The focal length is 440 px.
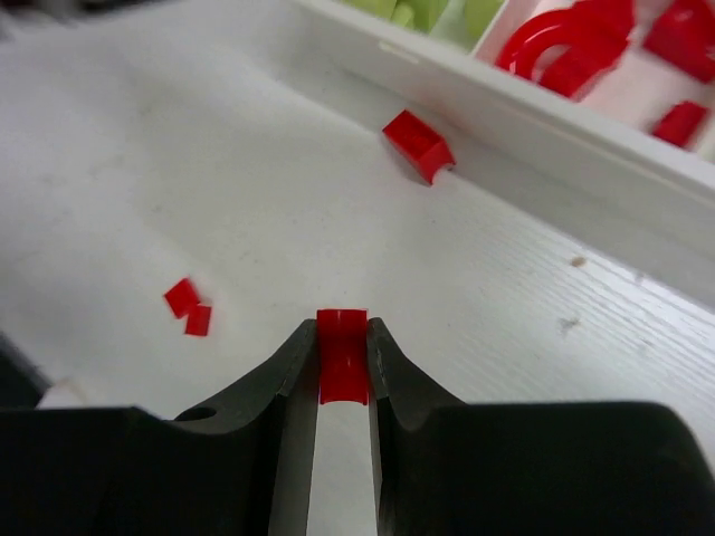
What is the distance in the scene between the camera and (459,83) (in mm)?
158

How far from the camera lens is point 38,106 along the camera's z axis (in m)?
0.284

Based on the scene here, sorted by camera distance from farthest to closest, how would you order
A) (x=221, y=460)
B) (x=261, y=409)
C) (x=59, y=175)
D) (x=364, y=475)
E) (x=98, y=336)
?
(x=59, y=175) → (x=98, y=336) → (x=364, y=475) → (x=261, y=409) → (x=221, y=460)

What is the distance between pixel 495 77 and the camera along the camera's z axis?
14.5 cm

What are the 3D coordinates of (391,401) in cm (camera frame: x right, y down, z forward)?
(0.6, 2.3, 7.9)

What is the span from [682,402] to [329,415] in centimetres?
14.7

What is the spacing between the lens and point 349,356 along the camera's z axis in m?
0.140

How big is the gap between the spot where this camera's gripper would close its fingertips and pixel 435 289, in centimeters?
6.8

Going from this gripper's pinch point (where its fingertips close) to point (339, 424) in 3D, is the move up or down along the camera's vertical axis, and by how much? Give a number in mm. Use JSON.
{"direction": "down", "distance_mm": 52}

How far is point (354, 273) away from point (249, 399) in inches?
5.32

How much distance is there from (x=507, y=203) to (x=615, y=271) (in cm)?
5.3

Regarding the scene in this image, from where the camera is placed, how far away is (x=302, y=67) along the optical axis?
0.780ft

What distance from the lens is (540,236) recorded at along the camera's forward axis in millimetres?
195

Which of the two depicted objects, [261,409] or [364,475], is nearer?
[261,409]

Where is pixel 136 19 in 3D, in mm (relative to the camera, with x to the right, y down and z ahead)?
(-140, -158, 273)

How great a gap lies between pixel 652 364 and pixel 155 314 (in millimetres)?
238

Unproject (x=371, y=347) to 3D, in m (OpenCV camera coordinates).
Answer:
(0.003, 0.020, 0.114)

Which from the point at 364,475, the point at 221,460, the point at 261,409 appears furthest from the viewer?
the point at 364,475

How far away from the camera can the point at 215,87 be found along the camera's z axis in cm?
25.0

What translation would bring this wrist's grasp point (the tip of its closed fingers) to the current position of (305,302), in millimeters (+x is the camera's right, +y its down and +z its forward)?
(-21, -4, 69)

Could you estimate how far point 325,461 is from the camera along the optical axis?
0.672 ft

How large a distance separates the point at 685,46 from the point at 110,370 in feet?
1.025

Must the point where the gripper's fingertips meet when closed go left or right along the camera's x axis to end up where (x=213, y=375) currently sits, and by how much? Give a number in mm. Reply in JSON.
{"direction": "left", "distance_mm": 69}

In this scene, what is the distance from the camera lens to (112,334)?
0.801 feet

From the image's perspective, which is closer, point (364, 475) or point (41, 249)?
point (364, 475)
